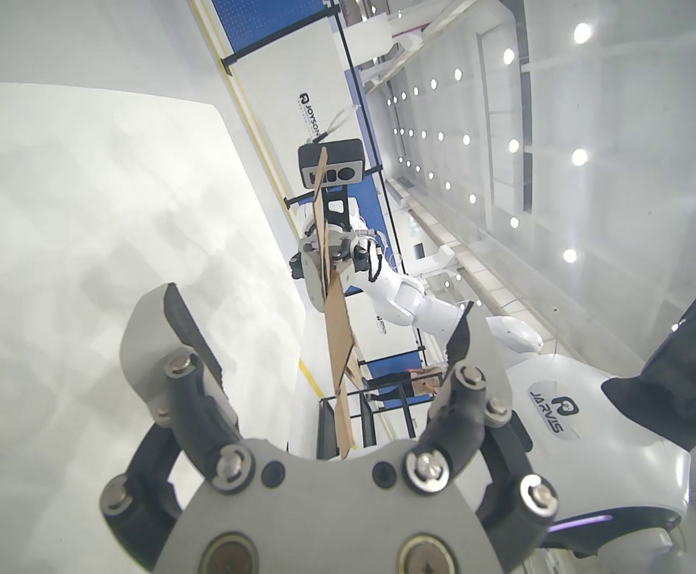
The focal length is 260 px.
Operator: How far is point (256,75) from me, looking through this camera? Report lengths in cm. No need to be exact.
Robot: About 244 cm.
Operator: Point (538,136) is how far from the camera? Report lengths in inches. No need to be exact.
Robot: About 145 in.
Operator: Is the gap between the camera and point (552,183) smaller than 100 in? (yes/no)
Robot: No.
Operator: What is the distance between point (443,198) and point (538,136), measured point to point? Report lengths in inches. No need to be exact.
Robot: About 111 in.
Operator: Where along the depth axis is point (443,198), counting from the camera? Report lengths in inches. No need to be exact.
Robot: About 256 in.
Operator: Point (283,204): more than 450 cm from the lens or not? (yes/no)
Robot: No.
